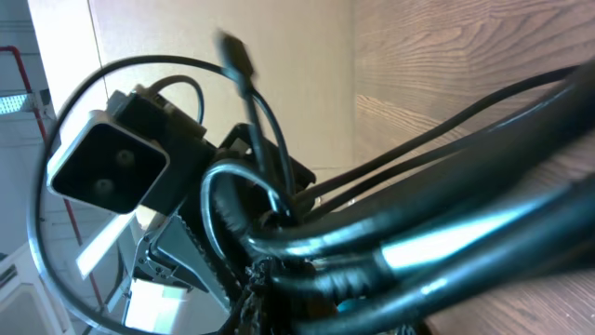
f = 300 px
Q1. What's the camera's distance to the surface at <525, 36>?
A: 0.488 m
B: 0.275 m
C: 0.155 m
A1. B

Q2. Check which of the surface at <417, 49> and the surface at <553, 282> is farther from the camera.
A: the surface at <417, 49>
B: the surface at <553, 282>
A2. A

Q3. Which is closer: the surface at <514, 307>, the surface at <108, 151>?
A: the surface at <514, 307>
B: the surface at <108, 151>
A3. B

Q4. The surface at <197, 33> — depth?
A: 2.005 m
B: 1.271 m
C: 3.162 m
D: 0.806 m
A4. D

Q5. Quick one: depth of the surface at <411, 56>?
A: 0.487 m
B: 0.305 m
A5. A

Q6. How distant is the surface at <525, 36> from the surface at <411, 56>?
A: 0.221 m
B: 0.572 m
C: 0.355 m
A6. A

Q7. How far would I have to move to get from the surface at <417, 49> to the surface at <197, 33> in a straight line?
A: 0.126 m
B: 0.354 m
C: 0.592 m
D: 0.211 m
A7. C

